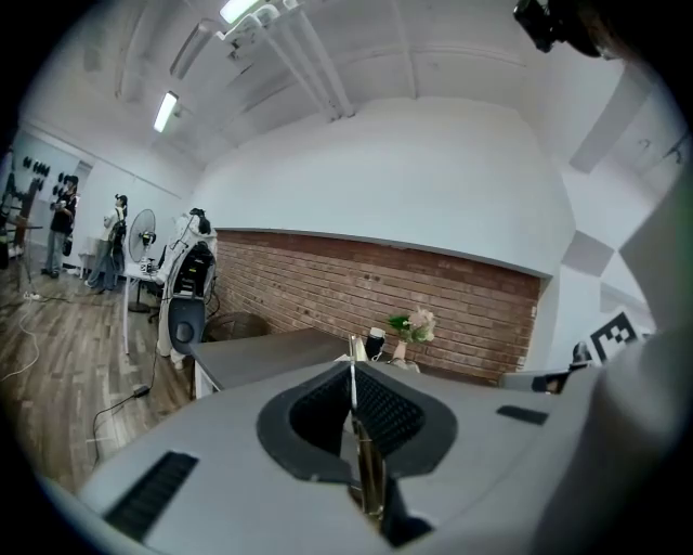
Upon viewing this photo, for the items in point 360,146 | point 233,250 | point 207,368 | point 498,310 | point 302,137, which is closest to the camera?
point 207,368

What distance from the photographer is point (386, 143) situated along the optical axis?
104.2 centimetres

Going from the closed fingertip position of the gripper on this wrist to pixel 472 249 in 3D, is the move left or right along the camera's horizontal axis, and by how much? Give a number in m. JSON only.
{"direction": "right", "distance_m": 0.653}

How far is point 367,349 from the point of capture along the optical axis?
81.8 cm

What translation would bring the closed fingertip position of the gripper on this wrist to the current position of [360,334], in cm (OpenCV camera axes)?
(6.3, 31.3, 90.0)

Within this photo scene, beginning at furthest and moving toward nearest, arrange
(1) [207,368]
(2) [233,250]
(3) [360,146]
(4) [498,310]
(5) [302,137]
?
(2) [233,250] > (5) [302,137] > (3) [360,146] > (4) [498,310] > (1) [207,368]

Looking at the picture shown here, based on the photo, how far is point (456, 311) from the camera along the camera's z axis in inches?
33.04

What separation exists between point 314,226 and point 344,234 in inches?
10.11

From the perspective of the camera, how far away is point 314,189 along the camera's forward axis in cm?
119.9

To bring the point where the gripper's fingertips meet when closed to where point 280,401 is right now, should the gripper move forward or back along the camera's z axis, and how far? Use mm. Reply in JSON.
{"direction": "back", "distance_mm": 54}

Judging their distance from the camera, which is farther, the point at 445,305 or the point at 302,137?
the point at 302,137

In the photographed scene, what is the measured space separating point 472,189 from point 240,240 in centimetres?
217.1

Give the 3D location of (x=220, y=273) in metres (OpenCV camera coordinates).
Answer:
(-1.581, -0.043, 1.703)

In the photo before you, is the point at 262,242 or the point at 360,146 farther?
the point at 262,242

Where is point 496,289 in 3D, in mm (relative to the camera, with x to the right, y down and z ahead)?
(872, 75, 770)

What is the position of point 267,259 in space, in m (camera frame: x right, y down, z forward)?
(-0.751, -0.164, 1.417)

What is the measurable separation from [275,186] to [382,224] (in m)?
1.169

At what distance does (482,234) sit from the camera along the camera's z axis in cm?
73.4

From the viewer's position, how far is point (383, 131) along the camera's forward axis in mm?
1072

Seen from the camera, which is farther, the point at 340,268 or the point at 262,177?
the point at 262,177

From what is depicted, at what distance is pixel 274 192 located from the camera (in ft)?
4.543

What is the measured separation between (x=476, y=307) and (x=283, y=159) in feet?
7.020

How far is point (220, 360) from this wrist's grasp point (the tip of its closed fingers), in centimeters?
56.1

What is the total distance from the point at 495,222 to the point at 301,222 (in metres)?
1.278

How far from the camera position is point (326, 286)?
1154 millimetres

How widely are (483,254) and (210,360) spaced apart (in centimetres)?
125.8

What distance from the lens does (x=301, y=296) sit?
3.982 feet
